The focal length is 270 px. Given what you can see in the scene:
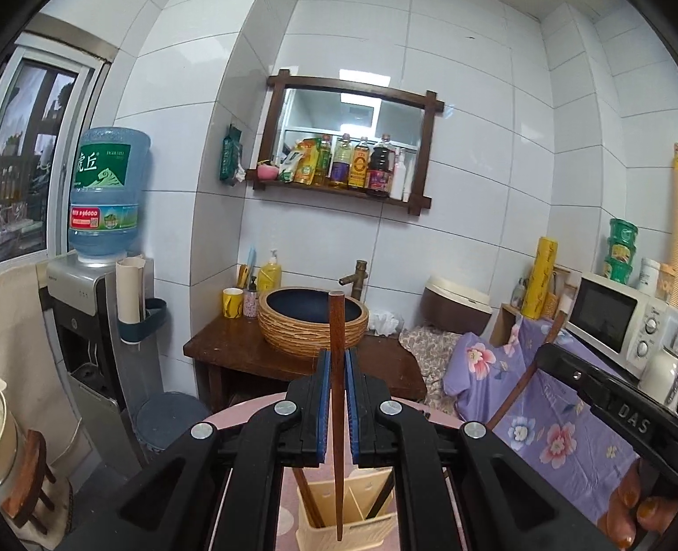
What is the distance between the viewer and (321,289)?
3.651 ft

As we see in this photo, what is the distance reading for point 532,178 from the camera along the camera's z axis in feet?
3.384

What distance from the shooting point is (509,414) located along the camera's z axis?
2.442ft

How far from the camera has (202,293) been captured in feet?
2.829

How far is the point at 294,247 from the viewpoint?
1.144m

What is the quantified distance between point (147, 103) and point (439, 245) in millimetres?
1324

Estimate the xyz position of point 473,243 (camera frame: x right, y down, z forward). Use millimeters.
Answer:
(612, -151, 1118)

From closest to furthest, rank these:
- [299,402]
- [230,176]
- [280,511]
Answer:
[299,402]
[280,511]
[230,176]

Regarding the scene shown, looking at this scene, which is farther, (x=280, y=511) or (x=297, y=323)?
(x=297, y=323)

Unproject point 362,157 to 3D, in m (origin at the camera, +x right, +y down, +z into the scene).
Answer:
(0.092, -0.457, 0.978)

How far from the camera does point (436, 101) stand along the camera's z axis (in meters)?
0.948

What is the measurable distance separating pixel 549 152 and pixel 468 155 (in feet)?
1.771

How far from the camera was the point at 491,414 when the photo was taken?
2.204ft

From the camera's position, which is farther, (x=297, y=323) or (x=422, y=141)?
(x=422, y=141)

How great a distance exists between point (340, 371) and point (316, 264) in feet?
3.450

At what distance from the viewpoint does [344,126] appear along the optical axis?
1037 millimetres

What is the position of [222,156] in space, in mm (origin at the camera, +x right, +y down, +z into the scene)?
(-388, -402, 789)

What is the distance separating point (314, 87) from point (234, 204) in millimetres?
619

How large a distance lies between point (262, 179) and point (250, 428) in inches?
41.83

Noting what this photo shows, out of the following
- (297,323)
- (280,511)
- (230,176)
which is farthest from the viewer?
(230,176)

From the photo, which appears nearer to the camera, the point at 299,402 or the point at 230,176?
the point at 299,402

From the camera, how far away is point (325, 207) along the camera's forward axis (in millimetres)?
1108

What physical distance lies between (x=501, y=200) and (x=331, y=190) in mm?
789
